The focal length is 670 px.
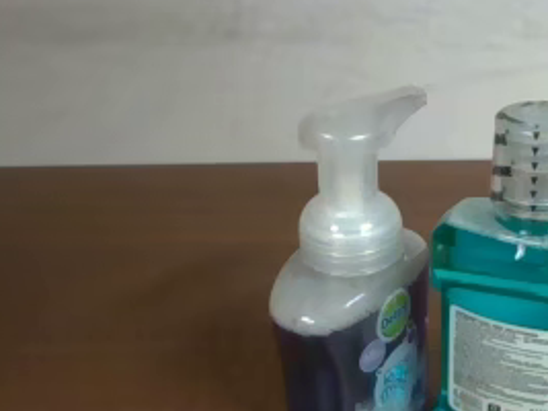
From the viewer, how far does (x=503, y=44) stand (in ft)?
1.847

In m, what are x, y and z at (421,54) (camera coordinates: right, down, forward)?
(0.131, -0.134, 0.584)

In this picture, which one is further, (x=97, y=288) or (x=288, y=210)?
(x=288, y=210)

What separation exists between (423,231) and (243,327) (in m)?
0.163

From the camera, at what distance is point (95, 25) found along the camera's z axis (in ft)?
2.078

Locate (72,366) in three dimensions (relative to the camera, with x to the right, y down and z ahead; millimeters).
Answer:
(-113, 93, 411)

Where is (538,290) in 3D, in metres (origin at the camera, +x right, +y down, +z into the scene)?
(0.093, 0.030, 0.223)

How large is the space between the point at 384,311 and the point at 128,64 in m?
0.450

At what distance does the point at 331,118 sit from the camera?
24.9 centimetres

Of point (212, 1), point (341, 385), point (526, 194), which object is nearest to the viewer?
point (526, 194)

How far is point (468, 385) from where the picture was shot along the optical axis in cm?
26.2

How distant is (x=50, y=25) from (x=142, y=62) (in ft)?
0.270

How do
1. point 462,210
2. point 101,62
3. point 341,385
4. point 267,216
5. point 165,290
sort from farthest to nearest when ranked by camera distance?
point 101,62 → point 267,216 → point 165,290 → point 341,385 → point 462,210

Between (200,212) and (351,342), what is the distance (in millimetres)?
330

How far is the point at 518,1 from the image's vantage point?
1.787 feet

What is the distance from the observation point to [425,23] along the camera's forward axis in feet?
1.873

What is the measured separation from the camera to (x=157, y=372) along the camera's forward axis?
0.393 m

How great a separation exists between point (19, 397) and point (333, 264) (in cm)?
22.5

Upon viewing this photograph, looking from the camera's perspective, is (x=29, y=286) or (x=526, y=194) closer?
(x=526, y=194)

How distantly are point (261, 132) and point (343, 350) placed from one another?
16.14 inches

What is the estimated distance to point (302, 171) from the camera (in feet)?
2.060

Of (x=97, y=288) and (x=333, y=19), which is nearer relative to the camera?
(x=97, y=288)

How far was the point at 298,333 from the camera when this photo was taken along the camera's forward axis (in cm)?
25.9
